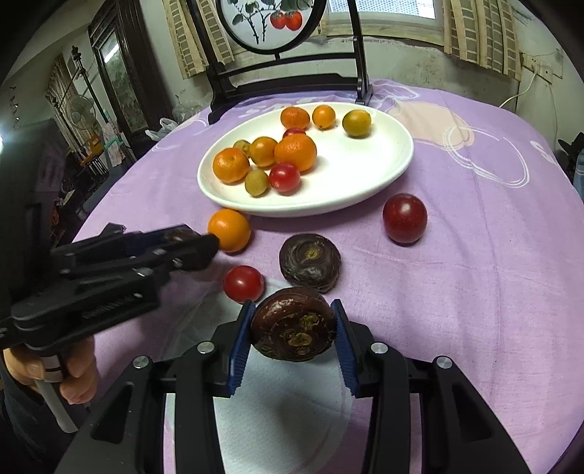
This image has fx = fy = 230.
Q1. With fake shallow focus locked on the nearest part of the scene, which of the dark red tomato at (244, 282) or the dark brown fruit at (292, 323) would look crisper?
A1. The dark brown fruit.

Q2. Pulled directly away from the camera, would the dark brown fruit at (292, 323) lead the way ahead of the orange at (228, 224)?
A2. No.

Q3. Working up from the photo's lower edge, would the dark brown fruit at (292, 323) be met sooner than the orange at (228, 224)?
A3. Yes.

